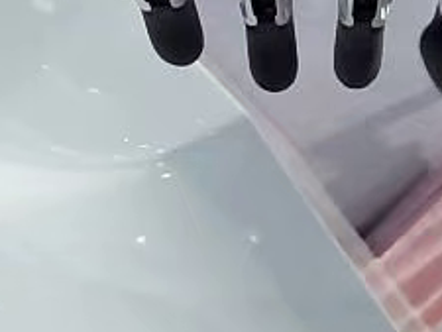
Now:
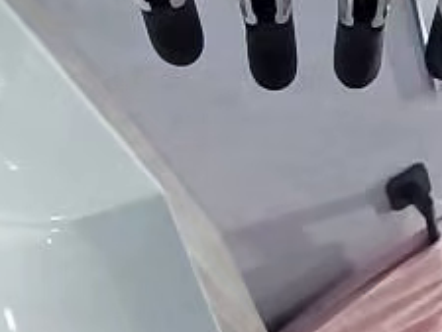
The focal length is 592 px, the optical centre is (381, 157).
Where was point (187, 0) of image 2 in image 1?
on the gripper
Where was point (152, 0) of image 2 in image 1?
on the gripper
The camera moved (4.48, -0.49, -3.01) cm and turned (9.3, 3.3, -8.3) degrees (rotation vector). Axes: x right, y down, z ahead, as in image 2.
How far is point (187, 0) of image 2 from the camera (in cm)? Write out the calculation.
Match in image 1: it moves with the camera, so can't triangulate
Depth by eye ≈ 15.8 cm
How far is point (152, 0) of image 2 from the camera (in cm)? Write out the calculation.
Match in image 1: it moves with the camera, so can't triangulate
Depth by eye ≈ 15.9 cm
